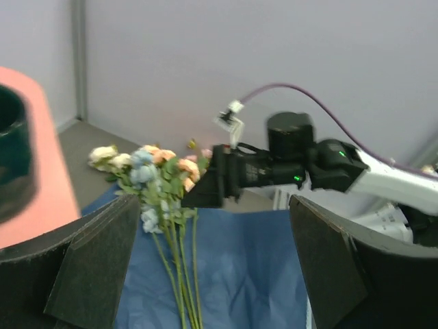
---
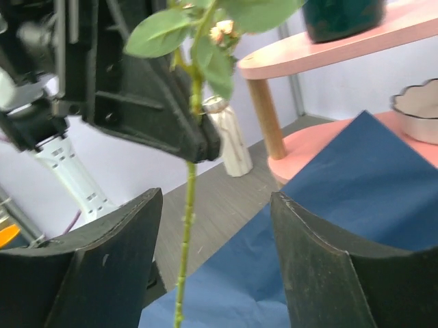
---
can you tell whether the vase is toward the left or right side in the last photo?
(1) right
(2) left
1

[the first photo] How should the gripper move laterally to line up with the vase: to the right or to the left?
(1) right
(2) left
2

